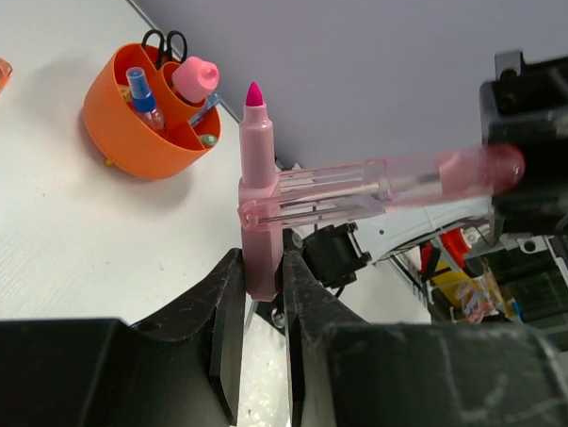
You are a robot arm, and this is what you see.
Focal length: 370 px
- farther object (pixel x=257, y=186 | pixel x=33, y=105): Pixel x=33, y=105
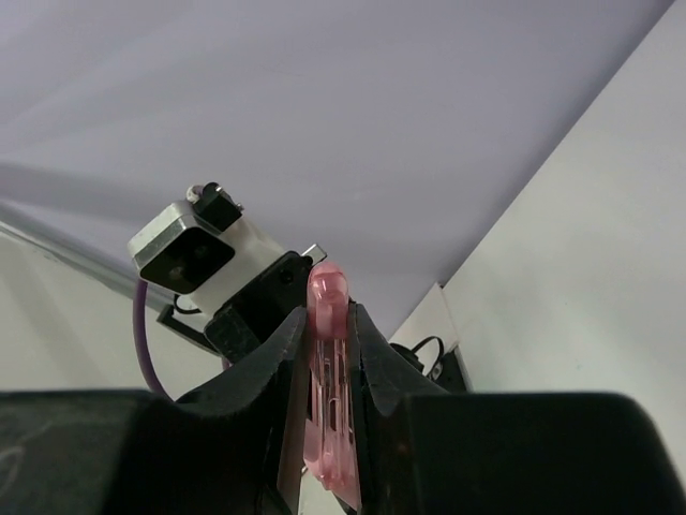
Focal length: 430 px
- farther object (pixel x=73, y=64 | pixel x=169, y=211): Pixel x=73, y=64
